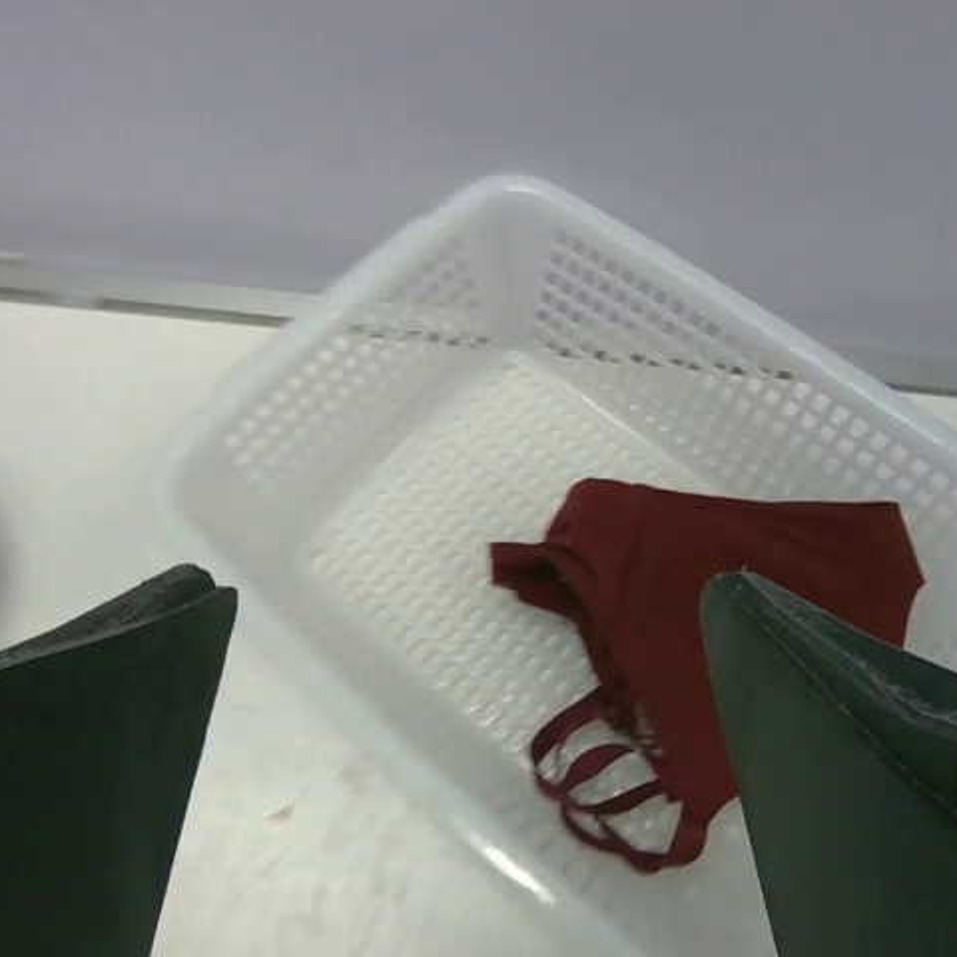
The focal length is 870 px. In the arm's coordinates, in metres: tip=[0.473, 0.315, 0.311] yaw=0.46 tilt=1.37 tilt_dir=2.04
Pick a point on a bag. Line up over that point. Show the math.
Bag: at (642, 543)
Where the gripper would land: (495, 811)
Gap right in the picture ~ 0.072 m
Gap up in the picture ~ 0.111 m
Picture right, in the arm's axes = (cos(yaw), sin(yaw)) = (cos(0.46), sin(0.46)) = (0.896, 0.444)
Picture up, in the arm's axes = (-sin(yaw), cos(yaw)) = (-0.444, 0.896)
Move = gap right * picture right + gap up * picture up = 0.072 * (0.896, 0.444) + 0.111 * (-0.444, 0.896) = (0.015, 0.131) m
Target = tip + move = (0.473, 0.315) + (0.015, 0.131) = (0.488, 0.446) m
Distance to move = sqrt(0.015**2 + 0.131**2) = 0.132 m
Already lined up (within 0.02 m)? 0.132 >= 0.02, so no
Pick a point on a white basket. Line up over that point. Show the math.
White basket: at (525, 357)
Where the gripper would land: (495, 811)
Gap right in the picture ~ 0.021 m
Gap up in the picture ~ 0.255 m
Picture right, in the arm's axes = (cos(yaw), sin(yaw)) = (cos(0.46), sin(0.46)) = (0.896, 0.444)
Picture up, in the arm's axes = (-sin(yaw), cos(yaw)) = (-0.444, 0.896)
Move = gap right * picture right + gap up * picture up = 0.021 * (0.896, 0.444) + 0.255 * (-0.444, 0.896) = (-0.094, 0.238) m
Target = tip + move = (0.473, 0.315) + (-0.094, 0.238) = (0.379, 0.553) m
Distance to move = sqrt((-0.094)**2 + 0.238**2) = 0.256 m
Already lined up (within 0.02 m)? 0.256 >= 0.02, so no
